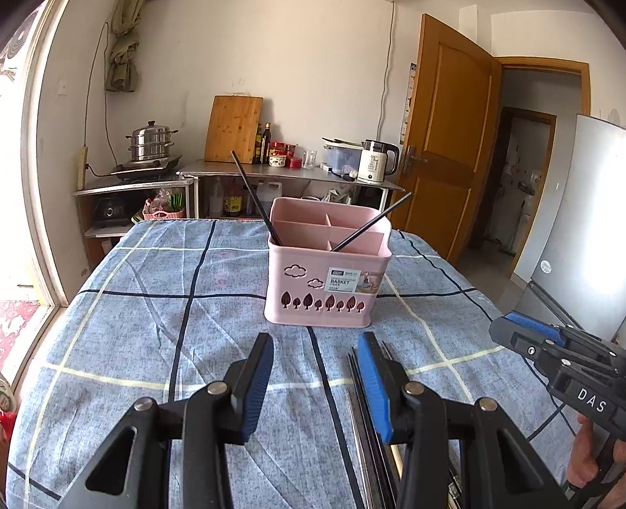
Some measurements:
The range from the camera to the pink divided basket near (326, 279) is 301 mm.
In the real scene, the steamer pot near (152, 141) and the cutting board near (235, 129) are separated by 515 mm, point to point.
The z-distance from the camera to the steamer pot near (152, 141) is 1053 mm.
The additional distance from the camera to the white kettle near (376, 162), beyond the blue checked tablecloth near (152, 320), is 988 mm.
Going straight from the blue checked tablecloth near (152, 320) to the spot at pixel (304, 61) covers 1685 mm.
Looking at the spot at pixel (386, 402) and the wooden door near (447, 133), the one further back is the wooden door near (447, 133).
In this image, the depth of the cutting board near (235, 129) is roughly 1376 mm.
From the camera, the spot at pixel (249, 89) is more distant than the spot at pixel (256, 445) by 1157 mm.
